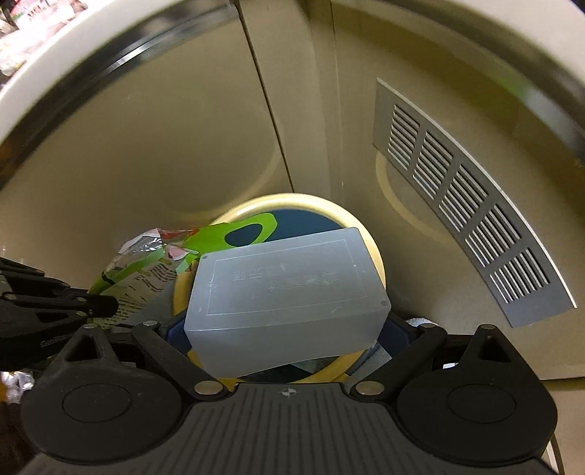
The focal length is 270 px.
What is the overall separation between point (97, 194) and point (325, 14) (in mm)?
320

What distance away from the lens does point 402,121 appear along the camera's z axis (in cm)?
20.4

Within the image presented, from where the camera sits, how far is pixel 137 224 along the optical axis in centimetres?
34.5

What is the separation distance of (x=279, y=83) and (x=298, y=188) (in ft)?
0.645

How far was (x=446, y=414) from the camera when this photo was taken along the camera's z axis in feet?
0.139

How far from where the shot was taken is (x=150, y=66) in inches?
7.65

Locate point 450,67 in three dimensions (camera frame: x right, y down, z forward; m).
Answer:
(0.098, -0.111, 0.121)

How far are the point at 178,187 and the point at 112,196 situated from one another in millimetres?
92

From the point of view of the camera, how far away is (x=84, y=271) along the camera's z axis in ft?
1.108

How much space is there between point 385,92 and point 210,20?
18.2 cm

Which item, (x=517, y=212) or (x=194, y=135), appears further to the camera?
(x=194, y=135)

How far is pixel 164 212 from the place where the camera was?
1.170 feet

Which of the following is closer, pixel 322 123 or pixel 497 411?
pixel 497 411

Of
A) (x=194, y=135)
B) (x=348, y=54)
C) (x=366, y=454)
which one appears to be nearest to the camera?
(x=366, y=454)

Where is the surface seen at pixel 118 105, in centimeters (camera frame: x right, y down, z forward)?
(-17.4, -14.0, 20.4)

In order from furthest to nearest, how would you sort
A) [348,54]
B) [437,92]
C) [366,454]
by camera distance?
[348,54]
[437,92]
[366,454]

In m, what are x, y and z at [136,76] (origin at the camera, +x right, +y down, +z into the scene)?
(-0.150, -0.162, 0.193)

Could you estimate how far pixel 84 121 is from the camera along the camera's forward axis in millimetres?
186

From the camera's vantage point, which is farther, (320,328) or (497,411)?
(320,328)

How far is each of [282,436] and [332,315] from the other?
0.061 m

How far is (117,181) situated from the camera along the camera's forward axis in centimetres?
27.8

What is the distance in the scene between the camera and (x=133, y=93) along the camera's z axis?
8.11 inches

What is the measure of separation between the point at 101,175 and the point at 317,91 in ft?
0.906
